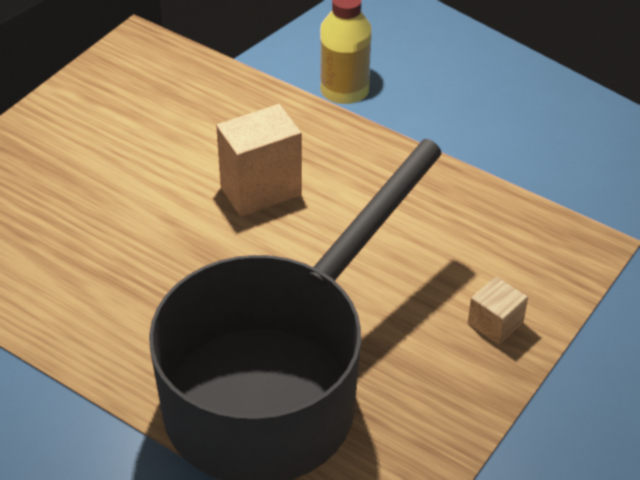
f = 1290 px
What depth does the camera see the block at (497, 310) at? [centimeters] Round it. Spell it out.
One hundred thirteen centimetres
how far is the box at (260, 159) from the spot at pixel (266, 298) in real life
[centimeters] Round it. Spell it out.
Sixteen centimetres
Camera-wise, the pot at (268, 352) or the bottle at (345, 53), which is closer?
The pot
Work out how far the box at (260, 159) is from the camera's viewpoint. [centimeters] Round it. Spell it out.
One hundred twenty-two centimetres
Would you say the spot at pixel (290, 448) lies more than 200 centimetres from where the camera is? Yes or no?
No
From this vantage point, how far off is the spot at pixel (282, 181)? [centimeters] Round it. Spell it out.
One hundred twenty-five centimetres
